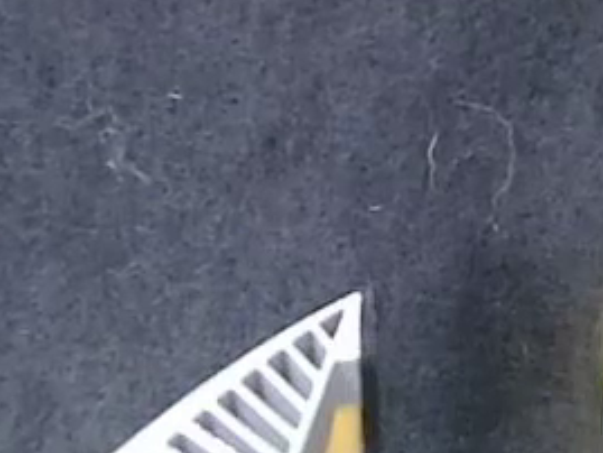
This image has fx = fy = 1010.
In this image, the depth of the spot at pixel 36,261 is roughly 17 centimeters.
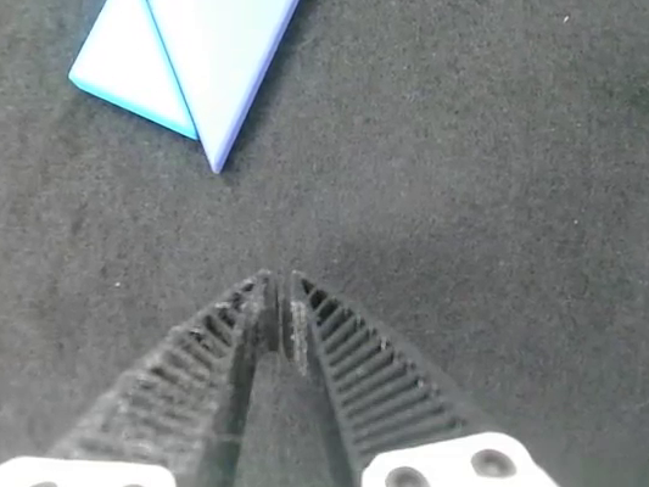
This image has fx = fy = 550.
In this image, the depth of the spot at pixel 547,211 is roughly 16 centimeters.
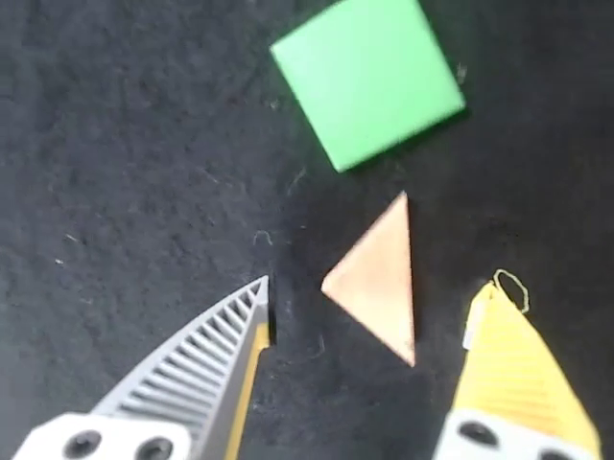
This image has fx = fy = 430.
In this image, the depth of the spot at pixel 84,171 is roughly 14 centimeters.
